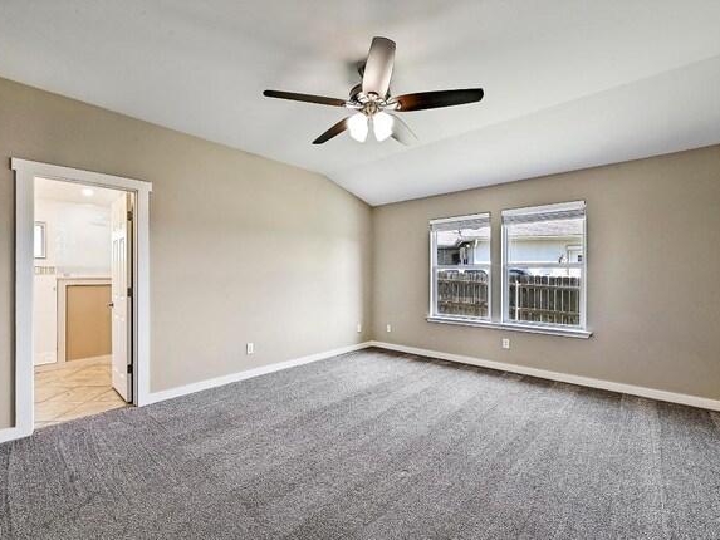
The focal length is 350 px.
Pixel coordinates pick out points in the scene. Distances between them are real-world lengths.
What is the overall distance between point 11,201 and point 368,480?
3396mm

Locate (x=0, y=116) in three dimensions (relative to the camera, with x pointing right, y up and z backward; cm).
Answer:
(-279, 120, -259)

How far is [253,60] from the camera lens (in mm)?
2498

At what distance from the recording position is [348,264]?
571 cm

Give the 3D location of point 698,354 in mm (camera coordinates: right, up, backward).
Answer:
(3245, -814, -3472)

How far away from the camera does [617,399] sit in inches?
142

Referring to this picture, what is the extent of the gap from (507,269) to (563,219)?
2.93 ft

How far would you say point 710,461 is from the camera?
97.1 inches

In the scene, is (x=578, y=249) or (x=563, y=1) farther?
(x=578, y=249)

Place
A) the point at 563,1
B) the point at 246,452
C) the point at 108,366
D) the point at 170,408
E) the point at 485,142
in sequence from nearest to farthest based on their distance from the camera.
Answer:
the point at 563,1
the point at 246,452
the point at 170,408
the point at 485,142
the point at 108,366

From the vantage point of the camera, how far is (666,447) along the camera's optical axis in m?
2.65

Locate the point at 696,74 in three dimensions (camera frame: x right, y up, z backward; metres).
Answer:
(2.48, 1.44, -2.66)

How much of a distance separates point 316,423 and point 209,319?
1.77 m

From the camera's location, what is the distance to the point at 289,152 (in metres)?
4.29

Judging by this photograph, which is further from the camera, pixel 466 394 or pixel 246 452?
pixel 466 394

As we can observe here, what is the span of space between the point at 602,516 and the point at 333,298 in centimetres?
401

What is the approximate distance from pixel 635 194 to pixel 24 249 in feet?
18.9

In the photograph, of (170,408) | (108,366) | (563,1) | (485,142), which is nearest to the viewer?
(563,1)

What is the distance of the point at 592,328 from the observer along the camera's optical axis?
159 inches

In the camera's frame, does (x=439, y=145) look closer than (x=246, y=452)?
No

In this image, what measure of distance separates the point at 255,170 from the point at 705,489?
4773 mm

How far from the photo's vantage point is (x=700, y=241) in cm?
346

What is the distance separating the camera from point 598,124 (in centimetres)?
337
